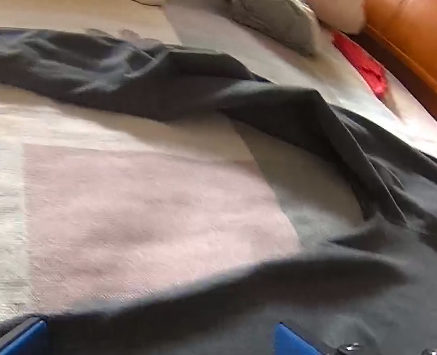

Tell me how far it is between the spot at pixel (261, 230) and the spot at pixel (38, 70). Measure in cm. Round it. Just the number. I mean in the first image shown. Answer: 20
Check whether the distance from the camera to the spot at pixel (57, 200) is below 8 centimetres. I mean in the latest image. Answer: No.
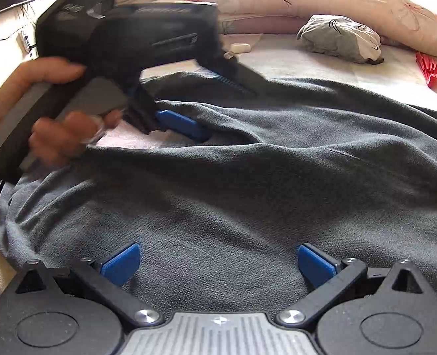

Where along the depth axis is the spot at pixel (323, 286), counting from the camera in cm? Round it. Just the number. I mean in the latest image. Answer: 7
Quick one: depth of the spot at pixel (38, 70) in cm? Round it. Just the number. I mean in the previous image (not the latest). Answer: 26
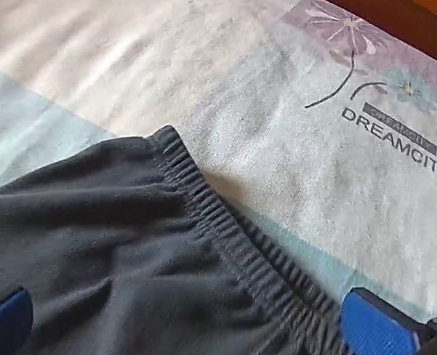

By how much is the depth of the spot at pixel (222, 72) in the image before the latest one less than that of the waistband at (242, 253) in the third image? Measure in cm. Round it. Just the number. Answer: 12
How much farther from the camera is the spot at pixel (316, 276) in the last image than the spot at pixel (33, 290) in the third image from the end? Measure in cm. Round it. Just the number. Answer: 14
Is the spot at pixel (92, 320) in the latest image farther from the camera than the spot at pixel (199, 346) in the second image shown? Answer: Yes.
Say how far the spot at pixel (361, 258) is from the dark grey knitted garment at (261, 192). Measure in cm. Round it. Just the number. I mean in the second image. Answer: 9
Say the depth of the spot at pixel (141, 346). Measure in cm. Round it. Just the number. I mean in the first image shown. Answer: 15
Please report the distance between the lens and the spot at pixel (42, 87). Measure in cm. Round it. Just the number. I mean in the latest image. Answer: 34
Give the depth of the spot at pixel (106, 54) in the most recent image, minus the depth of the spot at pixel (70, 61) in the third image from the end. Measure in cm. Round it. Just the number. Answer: 10
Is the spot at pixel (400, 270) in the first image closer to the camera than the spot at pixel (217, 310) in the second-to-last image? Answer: No.
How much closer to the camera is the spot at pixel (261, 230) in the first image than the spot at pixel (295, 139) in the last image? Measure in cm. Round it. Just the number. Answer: 11
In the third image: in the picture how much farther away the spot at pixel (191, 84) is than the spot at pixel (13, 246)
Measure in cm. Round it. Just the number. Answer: 12
